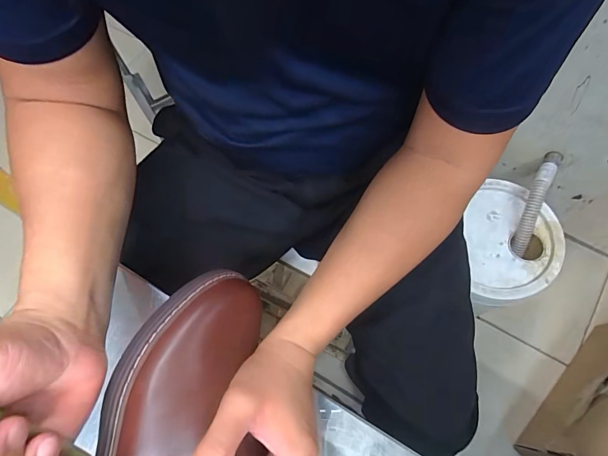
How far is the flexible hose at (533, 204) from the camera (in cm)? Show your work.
Edges: (554, 152), (515, 255)
Physical size ≈ 24.9 cm
Apparent size = √((554 − 515)² + (255 − 152)²) = 110 px
Focal length ≈ 360 px
Depth = focal length × physical size ÷ apparent size = 360 × 24.9 ÷ 110 = 81.5 cm
